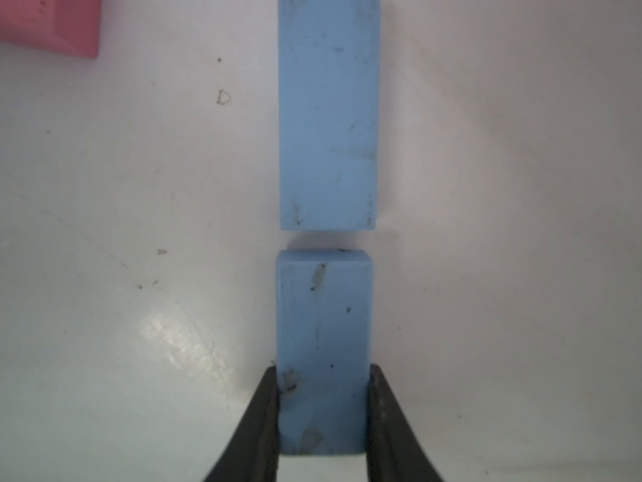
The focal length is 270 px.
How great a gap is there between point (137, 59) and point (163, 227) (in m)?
0.049

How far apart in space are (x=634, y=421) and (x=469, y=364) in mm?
74

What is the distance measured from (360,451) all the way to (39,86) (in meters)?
0.144

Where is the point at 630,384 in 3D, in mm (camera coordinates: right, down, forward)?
(122, 53, 109)

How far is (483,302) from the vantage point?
100mm

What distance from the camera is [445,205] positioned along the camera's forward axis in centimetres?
9.4

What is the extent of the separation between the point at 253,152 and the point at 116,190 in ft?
0.150

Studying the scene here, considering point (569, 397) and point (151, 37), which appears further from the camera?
point (569, 397)

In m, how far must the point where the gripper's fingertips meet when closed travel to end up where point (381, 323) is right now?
0.029

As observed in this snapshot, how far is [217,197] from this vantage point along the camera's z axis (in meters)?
0.090

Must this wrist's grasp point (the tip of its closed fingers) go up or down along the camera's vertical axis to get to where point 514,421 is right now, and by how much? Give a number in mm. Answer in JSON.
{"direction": "down", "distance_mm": 18}

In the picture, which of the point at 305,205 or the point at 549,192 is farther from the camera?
the point at 549,192

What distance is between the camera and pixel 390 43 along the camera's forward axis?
8.6cm

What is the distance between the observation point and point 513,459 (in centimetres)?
11.0

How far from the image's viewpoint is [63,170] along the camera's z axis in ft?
0.279

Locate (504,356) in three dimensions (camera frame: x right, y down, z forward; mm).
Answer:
(70, 41, 104)

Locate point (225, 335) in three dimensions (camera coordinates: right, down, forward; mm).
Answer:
(-34, 31, 97)

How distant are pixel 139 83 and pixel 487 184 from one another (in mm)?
119

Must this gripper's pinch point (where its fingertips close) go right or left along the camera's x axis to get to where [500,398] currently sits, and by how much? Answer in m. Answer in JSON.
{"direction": "right", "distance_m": 0.069}

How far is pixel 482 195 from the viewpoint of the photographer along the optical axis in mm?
95

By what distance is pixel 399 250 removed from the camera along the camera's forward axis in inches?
3.76

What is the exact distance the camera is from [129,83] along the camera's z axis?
0.083m

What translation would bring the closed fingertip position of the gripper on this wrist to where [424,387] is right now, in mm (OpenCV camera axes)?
(39, 4, 7)

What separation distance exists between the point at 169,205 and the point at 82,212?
2.8 cm
